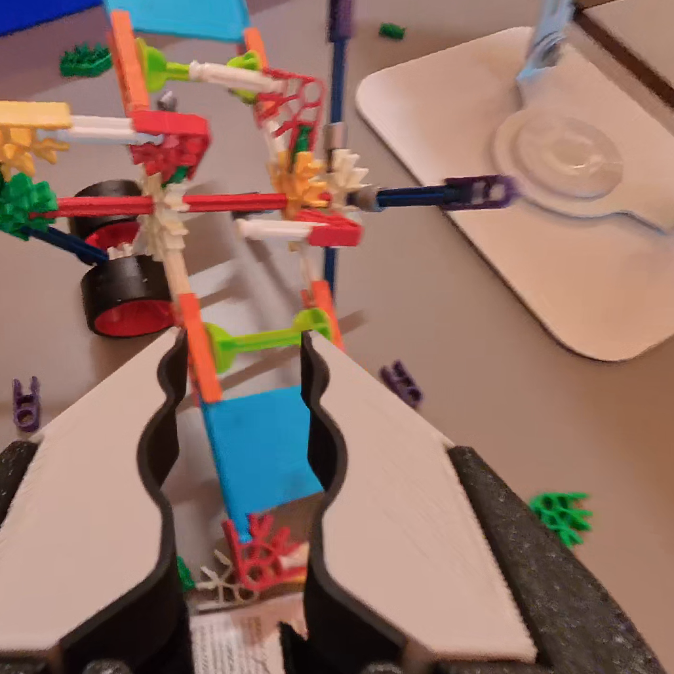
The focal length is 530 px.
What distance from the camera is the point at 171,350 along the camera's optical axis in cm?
11.8

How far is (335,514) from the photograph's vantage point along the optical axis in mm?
79

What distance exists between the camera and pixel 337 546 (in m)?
0.073

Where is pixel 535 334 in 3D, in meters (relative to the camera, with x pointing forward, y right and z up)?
(0.286, 0.094, -0.002)

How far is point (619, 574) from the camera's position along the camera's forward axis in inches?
9.08

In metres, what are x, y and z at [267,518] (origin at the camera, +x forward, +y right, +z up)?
(0.167, -0.024, -0.061)

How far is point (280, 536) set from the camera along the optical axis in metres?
0.168

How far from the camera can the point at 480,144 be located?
0.346m

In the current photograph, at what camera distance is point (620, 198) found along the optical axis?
0.338m

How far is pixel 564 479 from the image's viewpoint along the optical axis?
24.8 centimetres

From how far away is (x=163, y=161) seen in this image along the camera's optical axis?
164mm

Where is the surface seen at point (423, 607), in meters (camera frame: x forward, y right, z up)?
(0.067, 0.010, -0.035)
